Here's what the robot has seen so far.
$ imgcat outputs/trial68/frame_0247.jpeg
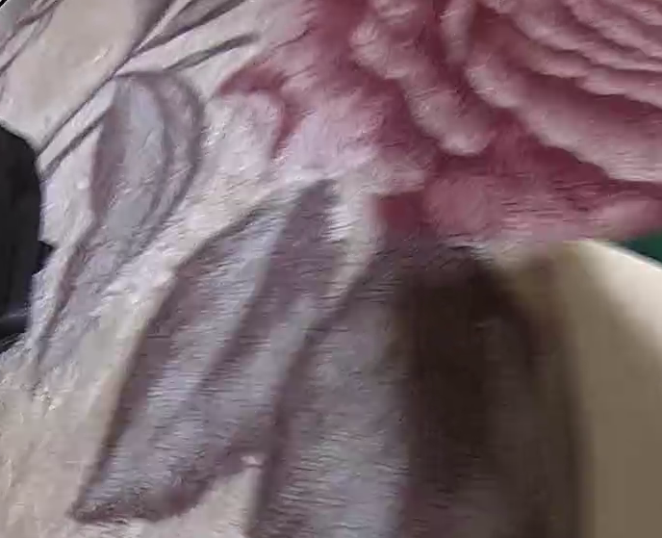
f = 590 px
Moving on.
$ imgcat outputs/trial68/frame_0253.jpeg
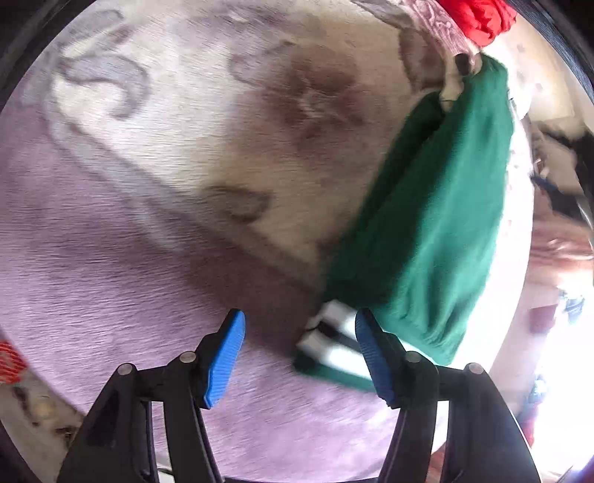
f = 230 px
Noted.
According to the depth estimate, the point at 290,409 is 16 cm from the camera.
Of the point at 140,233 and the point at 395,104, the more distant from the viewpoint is the point at 395,104.
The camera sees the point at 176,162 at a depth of 12 cm.
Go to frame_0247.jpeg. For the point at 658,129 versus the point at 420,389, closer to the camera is the point at 420,389.
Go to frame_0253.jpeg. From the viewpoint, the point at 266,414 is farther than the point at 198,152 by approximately 4 cm.
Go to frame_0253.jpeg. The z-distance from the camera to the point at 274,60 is 13 cm.
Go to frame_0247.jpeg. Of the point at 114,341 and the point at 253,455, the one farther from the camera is the point at 114,341.
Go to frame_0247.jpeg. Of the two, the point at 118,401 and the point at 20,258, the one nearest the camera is the point at 118,401.
